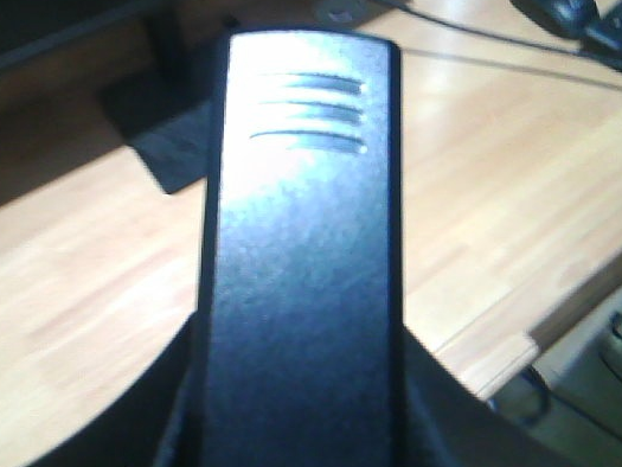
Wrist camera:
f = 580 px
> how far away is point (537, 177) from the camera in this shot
52.1 centimeters
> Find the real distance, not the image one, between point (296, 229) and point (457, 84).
55.3 centimeters
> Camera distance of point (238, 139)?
8.9 centimeters
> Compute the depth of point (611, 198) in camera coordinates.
50.4 centimeters
